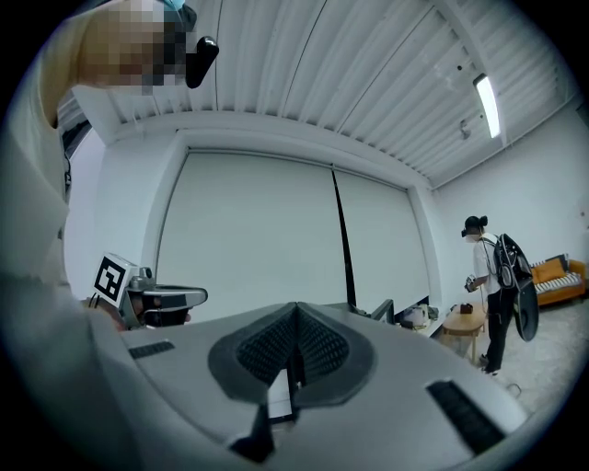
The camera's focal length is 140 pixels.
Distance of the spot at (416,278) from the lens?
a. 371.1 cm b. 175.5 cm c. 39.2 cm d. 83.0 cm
b
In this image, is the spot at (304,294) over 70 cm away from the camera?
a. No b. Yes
b
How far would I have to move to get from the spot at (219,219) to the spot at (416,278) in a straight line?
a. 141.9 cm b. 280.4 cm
b
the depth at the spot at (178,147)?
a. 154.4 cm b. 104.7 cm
b
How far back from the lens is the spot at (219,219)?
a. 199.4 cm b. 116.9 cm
b
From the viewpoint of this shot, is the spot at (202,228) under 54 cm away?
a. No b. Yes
a
